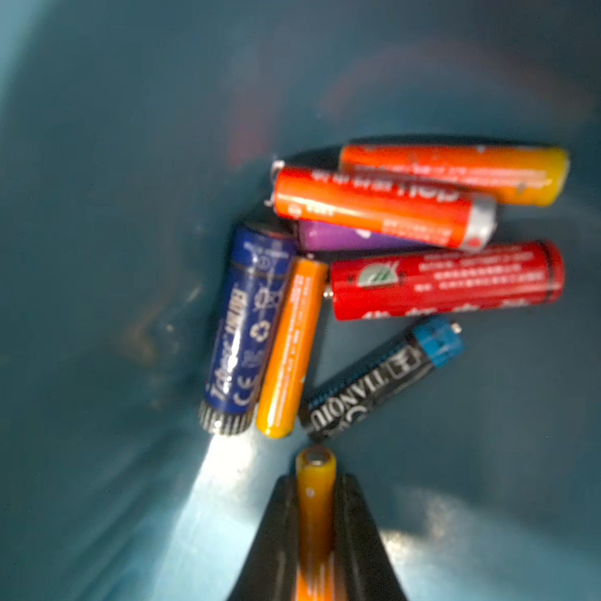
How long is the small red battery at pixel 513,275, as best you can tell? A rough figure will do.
2 in
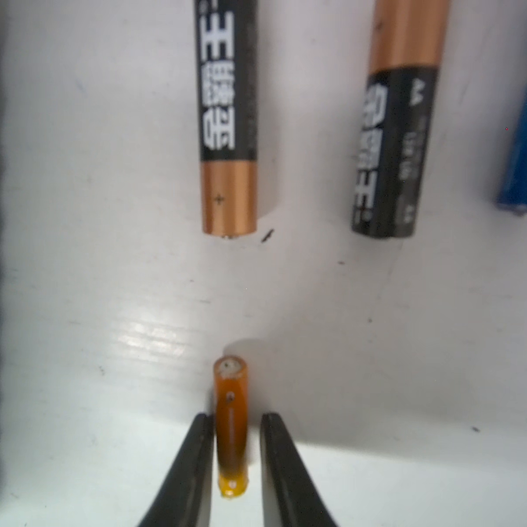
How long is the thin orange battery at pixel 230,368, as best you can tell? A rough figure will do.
2 in
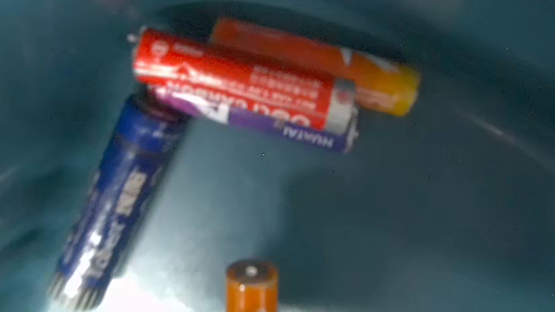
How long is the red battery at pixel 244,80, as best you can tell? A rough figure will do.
2 in
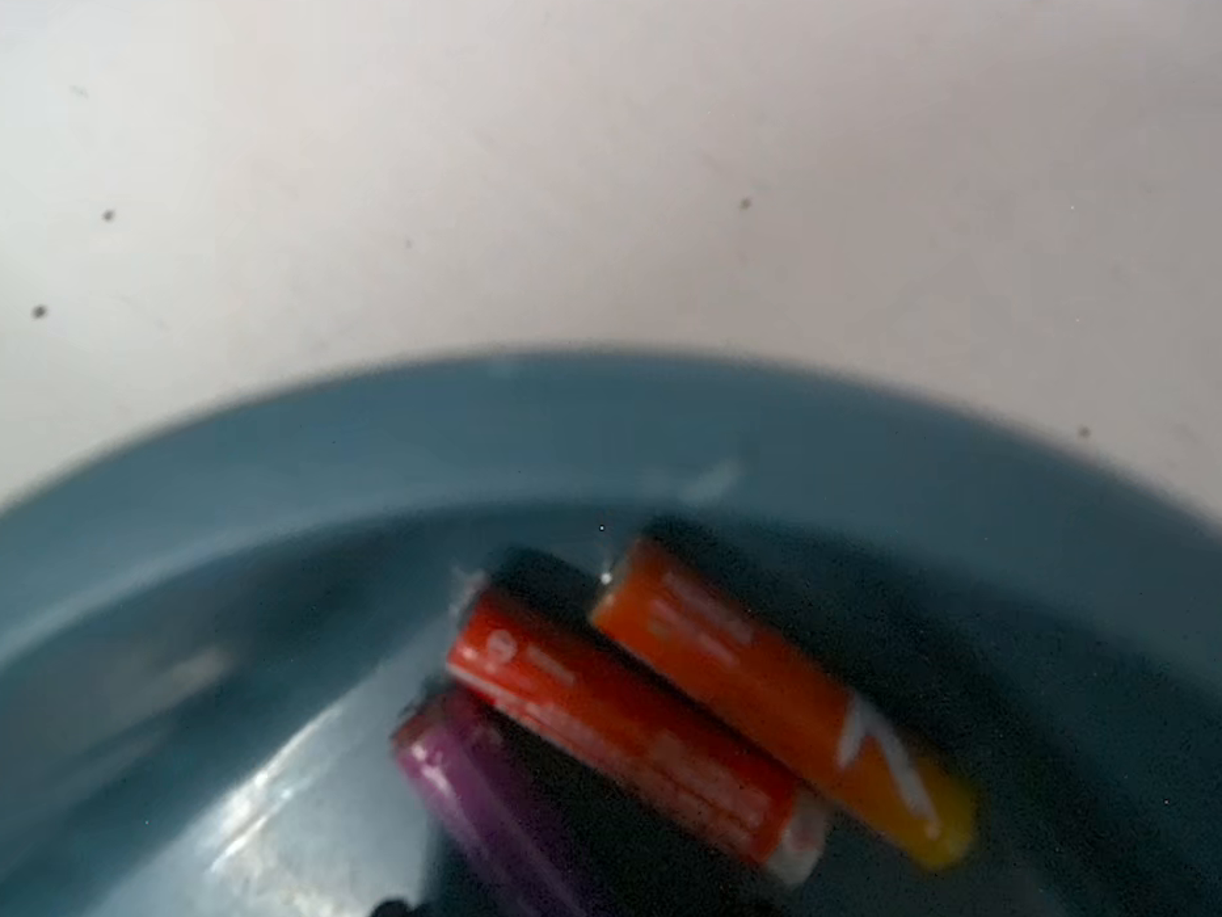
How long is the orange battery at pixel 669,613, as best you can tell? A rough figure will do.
2 in
